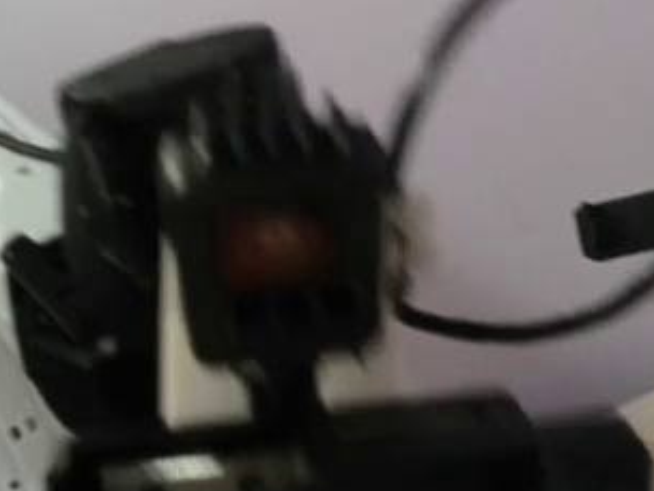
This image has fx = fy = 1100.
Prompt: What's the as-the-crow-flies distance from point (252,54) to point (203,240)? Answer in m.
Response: 0.115 m

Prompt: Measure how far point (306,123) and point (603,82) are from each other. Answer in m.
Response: 0.655 m

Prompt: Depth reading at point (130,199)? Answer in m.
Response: 0.275 m

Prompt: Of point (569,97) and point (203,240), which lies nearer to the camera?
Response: point (203,240)

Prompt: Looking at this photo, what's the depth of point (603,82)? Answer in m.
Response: 0.785 m

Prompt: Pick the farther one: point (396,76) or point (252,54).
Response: point (396,76)

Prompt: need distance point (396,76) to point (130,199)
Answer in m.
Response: 0.521 m

